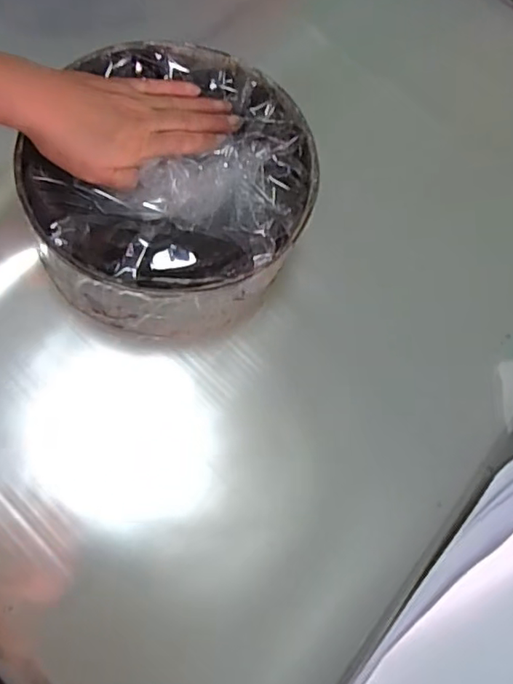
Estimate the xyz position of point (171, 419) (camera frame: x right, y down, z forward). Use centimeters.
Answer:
(-6.7, 5.3, 42.8)

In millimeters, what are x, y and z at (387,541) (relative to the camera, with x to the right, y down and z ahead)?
(85, 130, 420)

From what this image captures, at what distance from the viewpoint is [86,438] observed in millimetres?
417

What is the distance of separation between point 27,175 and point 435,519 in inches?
14.24

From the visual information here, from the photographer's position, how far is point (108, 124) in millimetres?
334

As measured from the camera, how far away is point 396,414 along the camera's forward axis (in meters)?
0.471

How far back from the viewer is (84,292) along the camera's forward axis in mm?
374

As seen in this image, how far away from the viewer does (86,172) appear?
348mm

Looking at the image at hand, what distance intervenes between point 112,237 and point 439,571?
0.303 meters

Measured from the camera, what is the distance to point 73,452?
0.413m

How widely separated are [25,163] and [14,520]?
23.9cm

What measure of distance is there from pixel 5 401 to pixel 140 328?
0.364ft

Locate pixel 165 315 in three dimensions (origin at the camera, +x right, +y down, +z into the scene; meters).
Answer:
(-0.065, -0.021, 0.388)

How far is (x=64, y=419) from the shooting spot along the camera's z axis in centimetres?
41.8

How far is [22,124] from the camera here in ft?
1.042

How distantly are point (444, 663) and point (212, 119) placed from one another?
395 mm

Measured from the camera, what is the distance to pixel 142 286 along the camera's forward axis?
34.2cm
